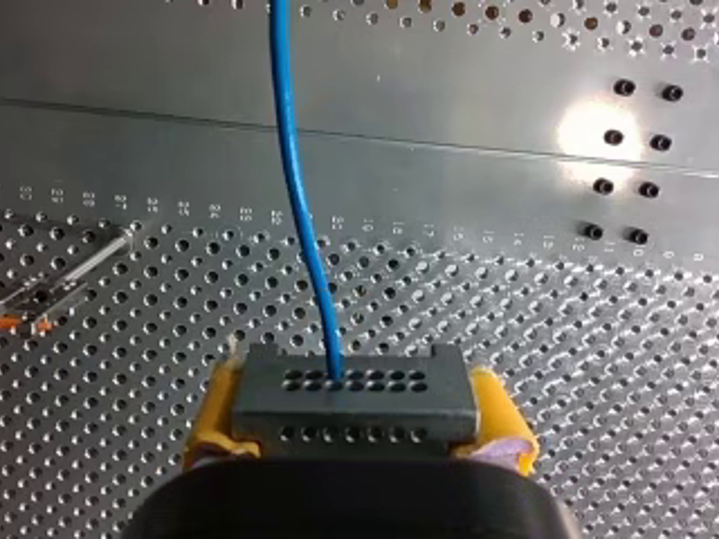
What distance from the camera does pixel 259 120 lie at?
0.423 metres

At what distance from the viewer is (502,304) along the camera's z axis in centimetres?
46.3

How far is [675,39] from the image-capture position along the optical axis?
41.6cm

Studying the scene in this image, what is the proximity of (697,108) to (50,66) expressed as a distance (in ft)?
1.302

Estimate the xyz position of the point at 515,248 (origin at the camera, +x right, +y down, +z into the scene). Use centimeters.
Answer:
(10.3, -1.4, 44.9)

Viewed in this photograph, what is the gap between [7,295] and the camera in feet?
1.468

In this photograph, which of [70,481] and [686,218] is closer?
[686,218]

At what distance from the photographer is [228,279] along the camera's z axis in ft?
1.476

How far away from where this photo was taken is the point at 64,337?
0.458m

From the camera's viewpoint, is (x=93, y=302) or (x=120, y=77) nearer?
(x=120, y=77)

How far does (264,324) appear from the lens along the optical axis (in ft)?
1.508

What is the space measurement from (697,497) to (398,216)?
0.310m

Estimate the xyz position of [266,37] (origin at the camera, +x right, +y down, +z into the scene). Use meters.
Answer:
(-0.056, -0.139, 0.409)

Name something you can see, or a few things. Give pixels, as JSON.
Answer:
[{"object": "blue cable", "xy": [299, 192]}, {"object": "connector", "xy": [353, 389]}]

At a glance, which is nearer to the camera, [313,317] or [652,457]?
[313,317]

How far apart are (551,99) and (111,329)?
0.324 m

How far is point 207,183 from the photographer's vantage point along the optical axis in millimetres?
433

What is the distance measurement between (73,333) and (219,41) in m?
0.218
